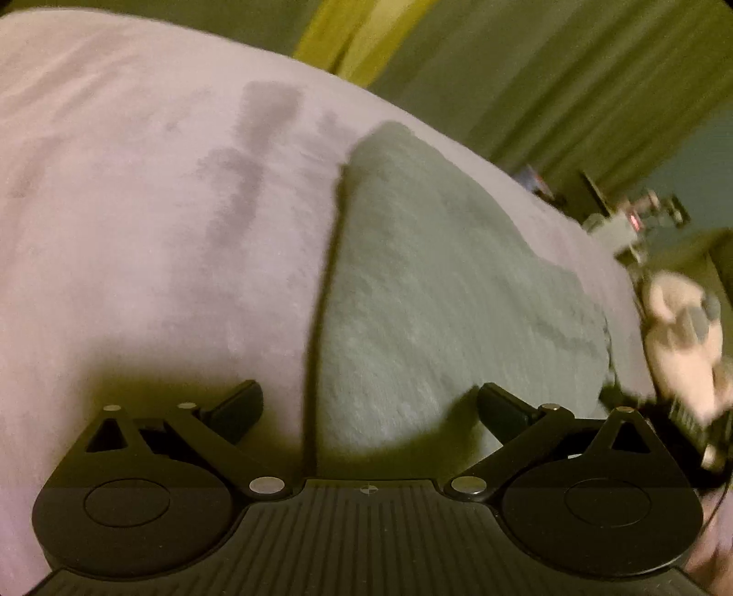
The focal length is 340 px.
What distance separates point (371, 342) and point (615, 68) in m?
1.438

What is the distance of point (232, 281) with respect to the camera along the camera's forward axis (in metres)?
0.158

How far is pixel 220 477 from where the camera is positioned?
0.064 meters

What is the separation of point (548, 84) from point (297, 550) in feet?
4.478

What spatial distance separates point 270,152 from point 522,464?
0.232 meters

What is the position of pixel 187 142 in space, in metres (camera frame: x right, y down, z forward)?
(-0.122, -0.105, 0.181)

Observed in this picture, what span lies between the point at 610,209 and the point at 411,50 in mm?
998

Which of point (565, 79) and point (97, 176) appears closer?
point (97, 176)

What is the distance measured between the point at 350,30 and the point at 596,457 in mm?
1083

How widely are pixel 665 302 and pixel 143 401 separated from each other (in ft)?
3.069

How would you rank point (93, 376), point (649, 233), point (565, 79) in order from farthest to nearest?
point (649, 233) > point (565, 79) > point (93, 376)

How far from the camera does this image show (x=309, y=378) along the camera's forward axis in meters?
0.157

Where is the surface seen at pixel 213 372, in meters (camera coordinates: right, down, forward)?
(-0.069, 0.029, 0.134)

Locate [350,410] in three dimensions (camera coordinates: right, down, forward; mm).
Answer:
(-10, 41, 130)

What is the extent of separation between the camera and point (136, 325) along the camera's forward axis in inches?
4.81

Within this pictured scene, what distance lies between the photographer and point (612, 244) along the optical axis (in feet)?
3.485

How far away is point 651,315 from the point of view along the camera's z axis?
630mm

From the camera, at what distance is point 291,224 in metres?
0.195

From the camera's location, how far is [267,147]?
21.7cm

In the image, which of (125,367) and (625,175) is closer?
(125,367)

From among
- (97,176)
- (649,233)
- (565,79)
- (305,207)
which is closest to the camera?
(97,176)

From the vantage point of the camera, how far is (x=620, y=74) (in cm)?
83.3

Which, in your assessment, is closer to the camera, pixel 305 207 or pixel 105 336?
pixel 105 336
